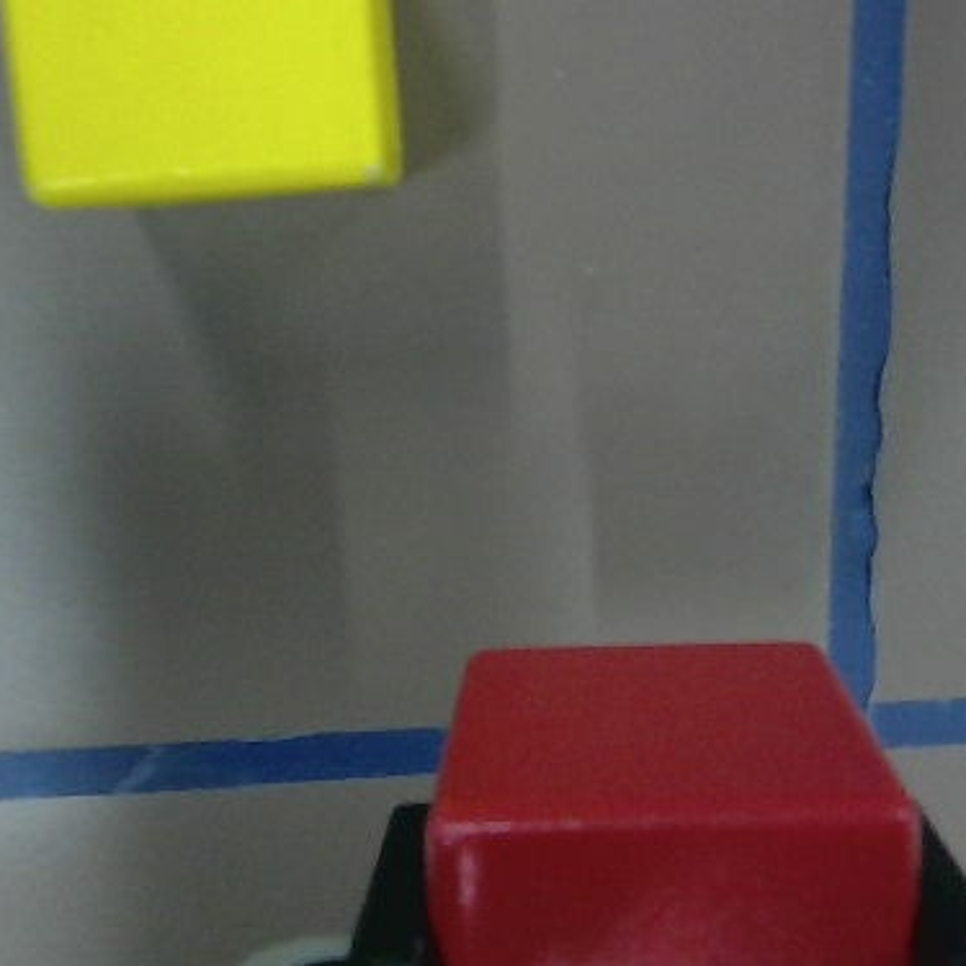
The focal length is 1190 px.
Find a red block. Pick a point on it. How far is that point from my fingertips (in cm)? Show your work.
Where the fingertips would meet: pixel (650, 866), depth ≈ 16.0 cm
Red block: pixel (673, 864), depth ≈ 12.0 cm
Ahead = object depth - fingertip depth = 12.0 - 16.0 = -4.0 cm
Right of the fingertips ≈ -0.1 cm
Down from the fingertips ≈ -1.5 cm
Total distance = sqrt(ahead^2 + right^2 + down^2) = sqrt((-4.0)^2 + (-0.1)^2 + (-1.5)^2) = 4.3 cm
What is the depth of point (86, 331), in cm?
21.5
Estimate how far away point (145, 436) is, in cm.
21.9
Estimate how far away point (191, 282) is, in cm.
21.5
